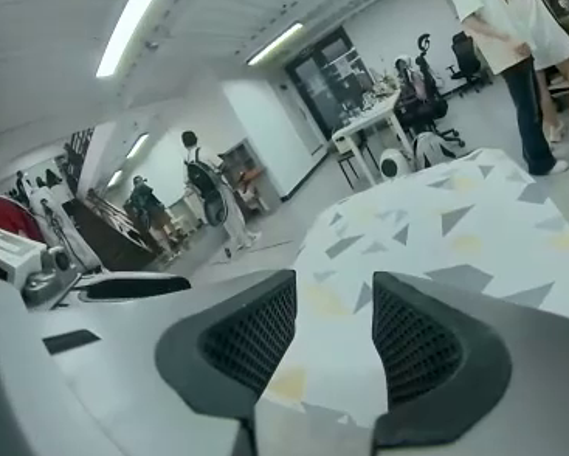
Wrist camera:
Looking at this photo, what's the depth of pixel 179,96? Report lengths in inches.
About 145.6 inches.
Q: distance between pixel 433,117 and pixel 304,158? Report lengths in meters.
About 2.913 meters.
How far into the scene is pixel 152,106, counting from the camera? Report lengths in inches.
About 132.6 inches.
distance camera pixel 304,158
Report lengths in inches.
About 176.9 inches.
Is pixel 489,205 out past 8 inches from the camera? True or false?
True.
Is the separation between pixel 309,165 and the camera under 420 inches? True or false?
True.
